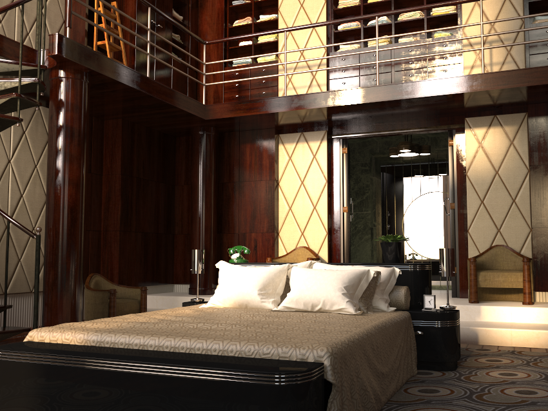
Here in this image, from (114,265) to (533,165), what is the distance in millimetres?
4378

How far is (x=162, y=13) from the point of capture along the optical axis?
5631mm

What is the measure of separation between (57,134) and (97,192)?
168cm

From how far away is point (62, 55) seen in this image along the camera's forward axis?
4324 mm

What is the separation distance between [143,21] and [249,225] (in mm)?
2549

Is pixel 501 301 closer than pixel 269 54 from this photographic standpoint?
Yes

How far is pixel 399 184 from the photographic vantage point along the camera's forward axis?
8.04 m

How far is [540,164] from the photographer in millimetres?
5506

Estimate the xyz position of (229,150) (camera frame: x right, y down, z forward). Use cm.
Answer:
(-54, -66, 686)

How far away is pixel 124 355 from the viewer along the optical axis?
2179 mm

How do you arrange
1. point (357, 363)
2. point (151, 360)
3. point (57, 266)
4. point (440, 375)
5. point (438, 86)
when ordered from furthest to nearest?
point (438, 86) > point (57, 266) > point (440, 375) > point (357, 363) > point (151, 360)

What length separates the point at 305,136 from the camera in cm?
660

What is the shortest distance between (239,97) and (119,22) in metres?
1.71

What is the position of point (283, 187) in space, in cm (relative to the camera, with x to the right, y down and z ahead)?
(11, -21, 665)

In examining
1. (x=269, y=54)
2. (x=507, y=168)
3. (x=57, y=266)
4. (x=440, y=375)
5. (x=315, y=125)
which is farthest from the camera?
(x=315, y=125)

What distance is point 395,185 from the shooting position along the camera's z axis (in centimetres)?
806

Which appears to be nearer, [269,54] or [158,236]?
[269,54]

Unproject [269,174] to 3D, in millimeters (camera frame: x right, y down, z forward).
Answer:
(-48, -355, 6631)

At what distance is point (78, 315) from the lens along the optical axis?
4510 mm

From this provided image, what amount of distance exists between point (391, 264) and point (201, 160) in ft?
10.8

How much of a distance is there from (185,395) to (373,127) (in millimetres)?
4914

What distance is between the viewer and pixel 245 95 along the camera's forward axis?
7012 millimetres

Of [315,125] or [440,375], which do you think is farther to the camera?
[315,125]
